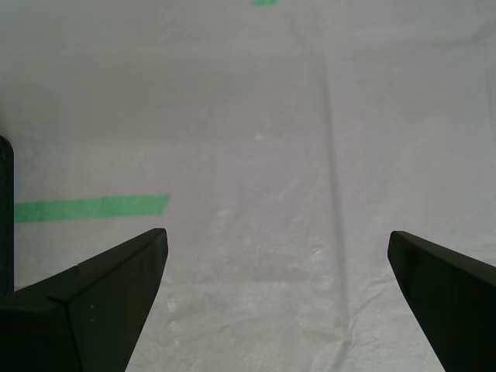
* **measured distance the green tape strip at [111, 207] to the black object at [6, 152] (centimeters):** 11
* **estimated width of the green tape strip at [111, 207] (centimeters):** 2
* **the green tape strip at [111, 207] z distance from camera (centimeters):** 28
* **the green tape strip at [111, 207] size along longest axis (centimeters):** 14
